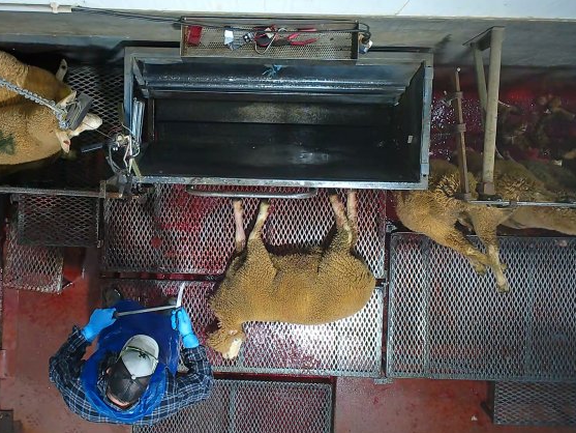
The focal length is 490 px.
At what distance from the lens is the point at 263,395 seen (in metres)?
4.52

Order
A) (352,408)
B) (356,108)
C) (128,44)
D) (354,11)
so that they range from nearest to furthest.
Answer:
(354,11), (128,44), (356,108), (352,408)

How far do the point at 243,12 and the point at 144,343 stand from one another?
1.97 m

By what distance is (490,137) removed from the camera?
3327mm

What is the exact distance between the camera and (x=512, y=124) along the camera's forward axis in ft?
14.9

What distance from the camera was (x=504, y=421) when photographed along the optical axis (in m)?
4.75

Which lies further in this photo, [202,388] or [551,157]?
[551,157]

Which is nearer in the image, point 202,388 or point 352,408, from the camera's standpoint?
point 202,388

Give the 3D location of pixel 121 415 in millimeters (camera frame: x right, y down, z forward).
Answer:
(-975, 1168, 2776)

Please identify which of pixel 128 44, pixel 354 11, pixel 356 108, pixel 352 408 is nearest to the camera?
pixel 354 11

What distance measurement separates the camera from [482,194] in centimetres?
342

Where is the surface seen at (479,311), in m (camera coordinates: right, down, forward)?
(1.66, 0.83, 4.46)

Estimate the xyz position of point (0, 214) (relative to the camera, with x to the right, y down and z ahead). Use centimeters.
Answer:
(-260, -1, 418)

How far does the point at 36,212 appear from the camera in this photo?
377cm

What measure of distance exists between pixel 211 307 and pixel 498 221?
2.34 meters

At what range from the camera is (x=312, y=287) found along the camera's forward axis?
3861 millimetres

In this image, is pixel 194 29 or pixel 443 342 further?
pixel 443 342

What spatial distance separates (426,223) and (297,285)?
3.60 feet

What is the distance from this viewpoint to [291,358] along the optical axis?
14.3 ft

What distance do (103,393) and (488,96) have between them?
2988 millimetres

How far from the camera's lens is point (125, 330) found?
3.01 meters

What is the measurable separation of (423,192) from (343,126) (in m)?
0.83

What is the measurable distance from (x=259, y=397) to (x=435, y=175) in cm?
251
